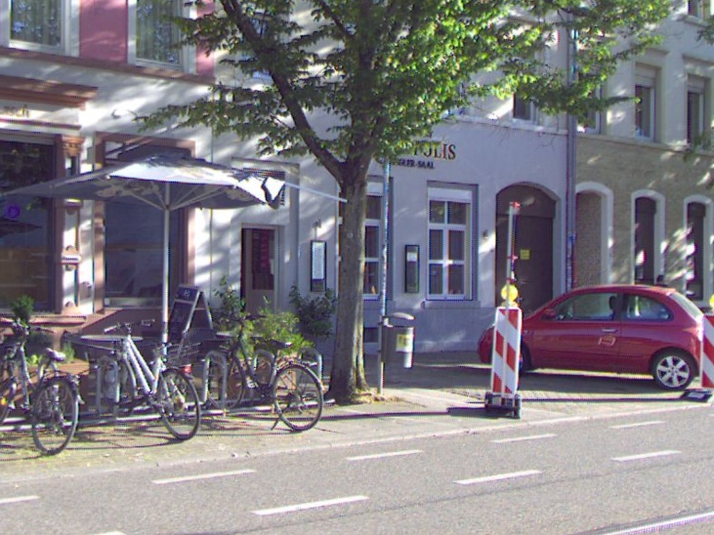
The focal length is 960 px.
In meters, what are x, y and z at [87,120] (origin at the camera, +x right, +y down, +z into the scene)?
(-4.36, -2.30, 15.14)

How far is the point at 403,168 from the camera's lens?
19821 millimetres

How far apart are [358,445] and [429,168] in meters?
11.5

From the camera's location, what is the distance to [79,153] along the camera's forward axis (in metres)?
15.1

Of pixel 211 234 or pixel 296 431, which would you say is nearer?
pixel 296 431

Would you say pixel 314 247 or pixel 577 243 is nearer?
pixel 314 247

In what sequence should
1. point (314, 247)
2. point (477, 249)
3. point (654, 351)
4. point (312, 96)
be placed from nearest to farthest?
point (312, 96) < point (654, 351) < point (314, 247) < point (477, 249)

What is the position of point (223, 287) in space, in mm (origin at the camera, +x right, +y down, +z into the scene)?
(-2366, 335, 16733)

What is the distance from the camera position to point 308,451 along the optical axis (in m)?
9.12

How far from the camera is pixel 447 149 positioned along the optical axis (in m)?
20.7

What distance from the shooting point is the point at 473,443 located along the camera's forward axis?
378 inches

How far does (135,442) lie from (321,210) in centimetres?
973

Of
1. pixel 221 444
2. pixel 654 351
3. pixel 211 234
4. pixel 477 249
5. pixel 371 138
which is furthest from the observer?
pixel 477 249

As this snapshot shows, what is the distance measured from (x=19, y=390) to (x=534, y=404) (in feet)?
21.2

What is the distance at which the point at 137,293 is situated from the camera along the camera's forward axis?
16042 millimetres

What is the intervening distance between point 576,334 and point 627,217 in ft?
31.6

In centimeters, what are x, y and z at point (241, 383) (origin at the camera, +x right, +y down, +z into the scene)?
(-134, 129, 1108)

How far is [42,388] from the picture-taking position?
877 centimetres

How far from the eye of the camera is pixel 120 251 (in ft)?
59.2

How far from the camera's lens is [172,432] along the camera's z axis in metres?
9.52

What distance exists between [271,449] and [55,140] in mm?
7631

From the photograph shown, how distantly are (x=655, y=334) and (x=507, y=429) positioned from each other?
5672 millimetres

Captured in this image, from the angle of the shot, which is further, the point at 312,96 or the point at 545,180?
the point at 545,180
